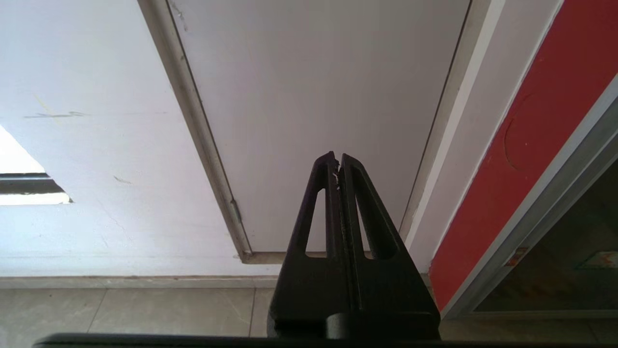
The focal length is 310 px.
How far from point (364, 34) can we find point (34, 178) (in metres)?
0.960

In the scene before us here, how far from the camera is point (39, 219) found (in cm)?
94.1

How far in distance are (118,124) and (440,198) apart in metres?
0.782

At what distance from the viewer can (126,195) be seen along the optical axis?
84.5cm

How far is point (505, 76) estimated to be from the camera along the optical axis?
572mm

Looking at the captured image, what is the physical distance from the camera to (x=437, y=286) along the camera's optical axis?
1006 millimetres

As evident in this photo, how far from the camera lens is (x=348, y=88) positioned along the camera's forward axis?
0.635m

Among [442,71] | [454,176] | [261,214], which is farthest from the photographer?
[261,214]

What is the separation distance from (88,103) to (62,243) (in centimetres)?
65.0

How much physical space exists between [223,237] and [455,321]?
0.851m

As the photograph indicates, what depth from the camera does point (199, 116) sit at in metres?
0.690

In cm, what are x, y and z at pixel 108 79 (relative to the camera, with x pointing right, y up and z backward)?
(-37.5, 18.5, -59.8)

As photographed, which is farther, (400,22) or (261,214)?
(261,214)

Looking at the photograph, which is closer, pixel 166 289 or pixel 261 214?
pixel 261 214

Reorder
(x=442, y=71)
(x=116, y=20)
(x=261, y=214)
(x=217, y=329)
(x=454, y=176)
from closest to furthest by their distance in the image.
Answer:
(x=116, y=20) → (x=442, y=71) → (x=454, y=176) → (x=261, y=214) → (x=217, y=329)

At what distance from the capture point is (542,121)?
1.719 ft

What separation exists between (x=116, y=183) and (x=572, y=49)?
0.965 m

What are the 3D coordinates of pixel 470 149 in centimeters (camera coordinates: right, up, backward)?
(35.8, 6.4, -70.0)

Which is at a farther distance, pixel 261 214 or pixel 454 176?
pixel 261 214

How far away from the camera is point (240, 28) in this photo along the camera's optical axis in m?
0.554

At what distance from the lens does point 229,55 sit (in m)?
0.590

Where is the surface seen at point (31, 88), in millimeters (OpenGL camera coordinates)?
(-532, 173, -614)

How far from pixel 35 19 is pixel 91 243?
0.740 m
